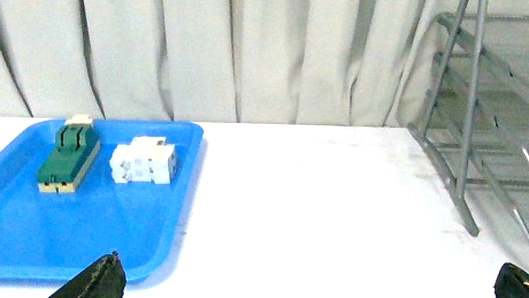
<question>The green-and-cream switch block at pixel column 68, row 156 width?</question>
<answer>55 mm</answer>
